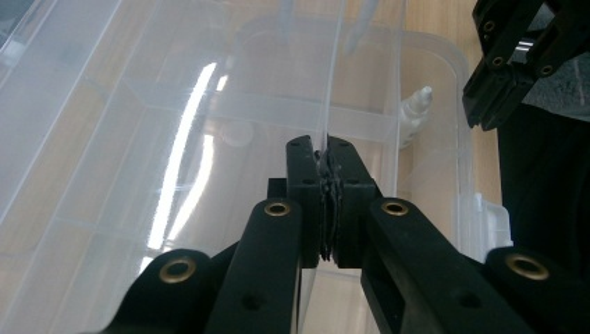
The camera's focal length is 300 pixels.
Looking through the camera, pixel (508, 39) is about 16.0 centimetres away.
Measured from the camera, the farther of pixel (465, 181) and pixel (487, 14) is pixel (465, 181).
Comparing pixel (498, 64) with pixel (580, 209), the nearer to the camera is pixel (498, 64).
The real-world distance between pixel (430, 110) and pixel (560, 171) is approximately 18.4 centimetres.
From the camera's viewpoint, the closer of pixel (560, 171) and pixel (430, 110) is pixel (430, 110).
